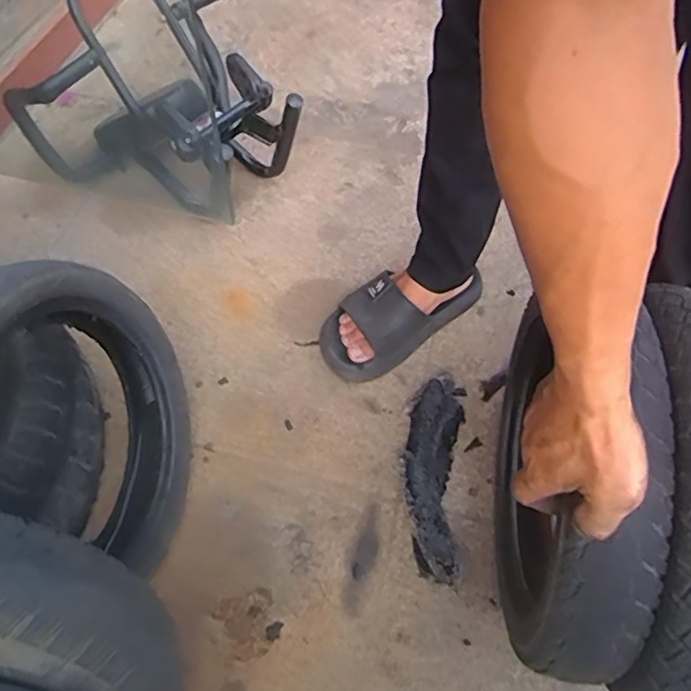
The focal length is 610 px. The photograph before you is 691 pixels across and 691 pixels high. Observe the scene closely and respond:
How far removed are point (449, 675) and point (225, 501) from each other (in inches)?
12.08

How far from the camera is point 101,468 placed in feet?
2.48

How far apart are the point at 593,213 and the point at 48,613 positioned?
15.70 inches

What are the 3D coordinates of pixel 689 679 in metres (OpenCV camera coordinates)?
(0.232, 0.224, 0.434)

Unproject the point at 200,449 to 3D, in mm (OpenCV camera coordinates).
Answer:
(-181, 128, 778)

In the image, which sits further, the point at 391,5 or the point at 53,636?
the point at 391,5

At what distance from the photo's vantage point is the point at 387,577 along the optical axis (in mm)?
709

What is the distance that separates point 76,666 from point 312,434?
0.41 metres

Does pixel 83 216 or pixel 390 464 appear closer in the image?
pixel 390 464

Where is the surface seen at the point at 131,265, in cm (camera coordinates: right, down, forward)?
(-32.1, -12.2, 91.4)

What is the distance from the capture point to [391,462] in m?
0.77

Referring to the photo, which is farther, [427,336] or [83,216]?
[83,216]

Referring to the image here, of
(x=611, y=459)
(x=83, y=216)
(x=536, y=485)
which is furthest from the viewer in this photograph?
(x=83, y=216)

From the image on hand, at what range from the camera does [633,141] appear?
0.27 meters

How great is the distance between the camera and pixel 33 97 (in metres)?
0.79

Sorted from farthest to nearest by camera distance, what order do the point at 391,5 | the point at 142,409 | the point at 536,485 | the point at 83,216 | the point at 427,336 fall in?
the point at 391,5, the point at 83,216, the point at 427,336, the point at 142,409, the point at 536,485

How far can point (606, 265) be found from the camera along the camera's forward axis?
0.30 metres

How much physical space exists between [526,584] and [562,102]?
1.587ft

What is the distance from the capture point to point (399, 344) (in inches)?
32.56

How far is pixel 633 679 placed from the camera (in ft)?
1.56

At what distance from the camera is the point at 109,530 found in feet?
2.21

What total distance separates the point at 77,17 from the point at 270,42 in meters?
0.48

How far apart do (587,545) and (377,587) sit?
1.107ft
